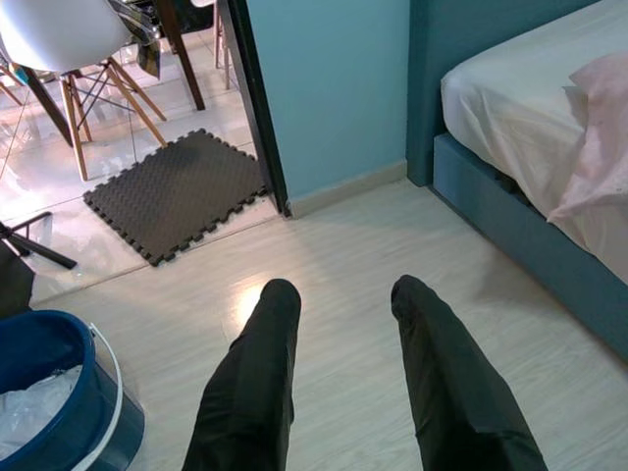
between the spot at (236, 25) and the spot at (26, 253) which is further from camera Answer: the spot at (26, 253)
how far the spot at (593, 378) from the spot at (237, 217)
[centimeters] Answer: around 99.0 cm
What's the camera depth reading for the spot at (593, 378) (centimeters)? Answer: around 79.7 cm
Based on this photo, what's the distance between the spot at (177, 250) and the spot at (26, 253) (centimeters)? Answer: around 48.1 cm
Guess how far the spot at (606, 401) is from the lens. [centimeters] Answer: around 76.5 cm
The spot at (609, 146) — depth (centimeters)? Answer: around 62.1 cm
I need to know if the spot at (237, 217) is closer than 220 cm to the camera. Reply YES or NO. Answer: YES
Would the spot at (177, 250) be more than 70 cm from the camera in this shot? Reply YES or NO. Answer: YES
